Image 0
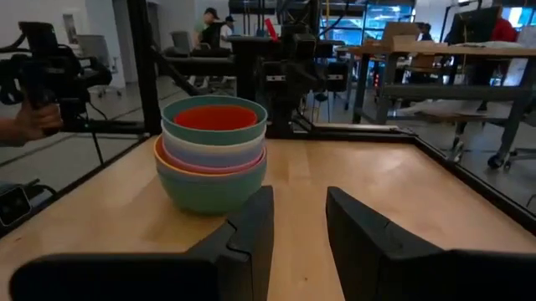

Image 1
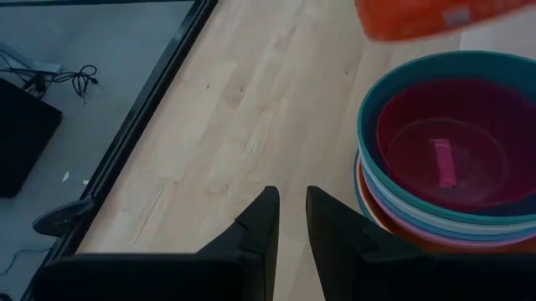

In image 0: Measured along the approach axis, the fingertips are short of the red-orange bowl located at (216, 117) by 344 millimetres.
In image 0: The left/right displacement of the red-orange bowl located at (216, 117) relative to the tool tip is 100 millimetres left.
